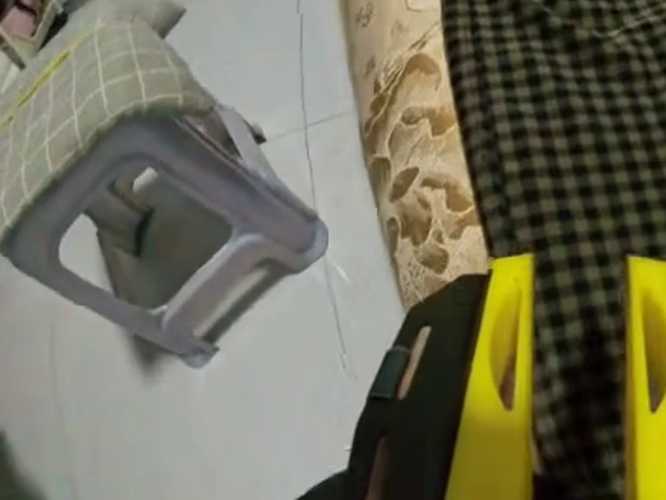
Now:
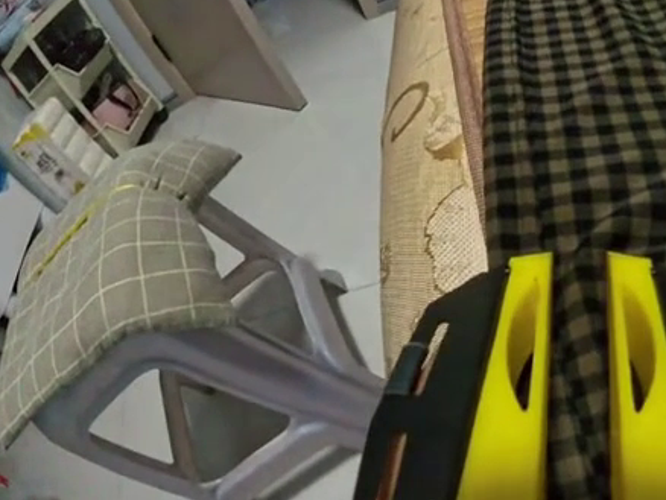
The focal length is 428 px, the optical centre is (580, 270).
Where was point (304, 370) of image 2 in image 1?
[245, 178]
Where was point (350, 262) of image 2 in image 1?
[269, 113]
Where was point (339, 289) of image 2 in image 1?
[260, 138]
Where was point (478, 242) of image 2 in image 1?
out of view
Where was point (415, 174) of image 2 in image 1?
out of view
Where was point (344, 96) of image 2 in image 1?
out of view
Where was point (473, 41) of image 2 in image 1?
out of view
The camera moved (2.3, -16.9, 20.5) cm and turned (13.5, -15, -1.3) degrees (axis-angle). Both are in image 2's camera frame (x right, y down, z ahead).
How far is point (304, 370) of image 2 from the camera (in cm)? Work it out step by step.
In image 1: (245, 178)
Lens distortion: too large to triangulate
Estimated depth ~ 60.1 cm
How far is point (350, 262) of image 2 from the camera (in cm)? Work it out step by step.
In image 1: (269, 113)
Lens distortion: too large to triangulate
Estimated depth ~ 105.3 cm
